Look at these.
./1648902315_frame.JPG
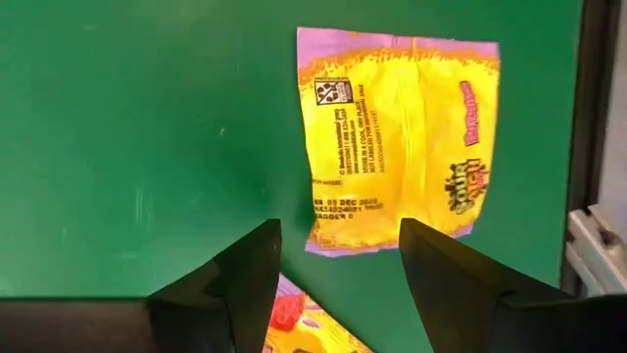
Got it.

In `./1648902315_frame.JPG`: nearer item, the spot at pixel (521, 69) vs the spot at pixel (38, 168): The spot at pixel (38, 168).
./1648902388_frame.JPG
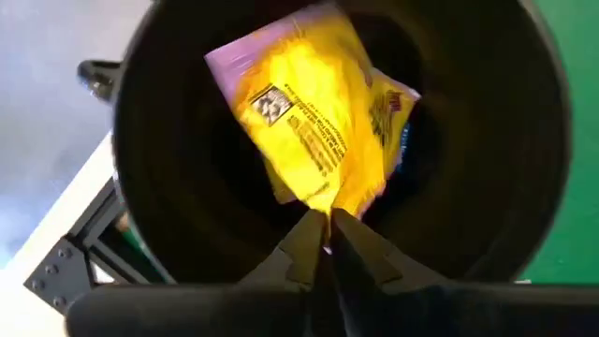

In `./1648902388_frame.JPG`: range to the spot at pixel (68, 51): 21.0 centimeters.
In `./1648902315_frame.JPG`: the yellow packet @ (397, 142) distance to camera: 11.6 centimeters.
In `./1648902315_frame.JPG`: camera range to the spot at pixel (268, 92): 11.1 centimeters.
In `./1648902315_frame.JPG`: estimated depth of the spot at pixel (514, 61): 13.4 centimeters.
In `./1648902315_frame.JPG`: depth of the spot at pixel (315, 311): 13.1 centimeters.
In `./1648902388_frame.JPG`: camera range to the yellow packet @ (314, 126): 11.4 centimeters.
